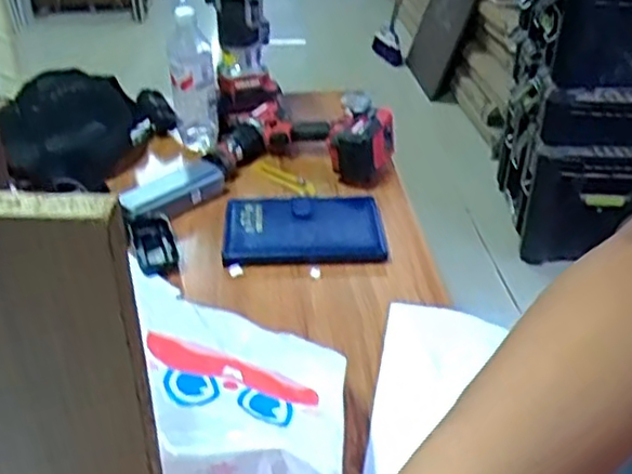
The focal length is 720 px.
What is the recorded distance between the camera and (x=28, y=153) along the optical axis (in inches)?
40.02

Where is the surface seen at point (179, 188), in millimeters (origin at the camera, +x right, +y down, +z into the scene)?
(-192, -68, 1002)

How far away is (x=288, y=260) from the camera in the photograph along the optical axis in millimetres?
911

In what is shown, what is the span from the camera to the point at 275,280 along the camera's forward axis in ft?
2.917

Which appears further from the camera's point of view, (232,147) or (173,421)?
(232,147)

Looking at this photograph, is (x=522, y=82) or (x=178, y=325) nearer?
(x=178, y=325)

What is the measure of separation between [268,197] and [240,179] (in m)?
0.076

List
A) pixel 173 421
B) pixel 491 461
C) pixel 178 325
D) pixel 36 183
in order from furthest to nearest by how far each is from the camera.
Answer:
1. pixel 36 183
2. pixel 178 325
3. pixel 173 421
4. pixel 491 461

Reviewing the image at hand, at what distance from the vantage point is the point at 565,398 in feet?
1.053

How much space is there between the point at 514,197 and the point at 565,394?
79.34 inches

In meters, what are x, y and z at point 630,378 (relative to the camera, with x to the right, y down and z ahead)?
(0.148, 0.067, 0.341)

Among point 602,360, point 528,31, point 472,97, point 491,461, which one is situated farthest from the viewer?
point 472,97

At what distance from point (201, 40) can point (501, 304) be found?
4.559 ft

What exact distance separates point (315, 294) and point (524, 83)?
1.466 m

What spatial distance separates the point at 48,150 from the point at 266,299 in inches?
16.98

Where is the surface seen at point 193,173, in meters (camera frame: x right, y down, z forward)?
(-0.177, -0.091, 1.030)

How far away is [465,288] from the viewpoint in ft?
7.368

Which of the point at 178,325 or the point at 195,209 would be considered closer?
the point at 178,325

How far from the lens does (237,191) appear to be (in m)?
1.055

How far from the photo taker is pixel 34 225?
0.283 meters

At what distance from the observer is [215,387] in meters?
0.568

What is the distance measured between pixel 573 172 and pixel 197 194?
4.103ft

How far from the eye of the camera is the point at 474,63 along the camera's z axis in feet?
9.260
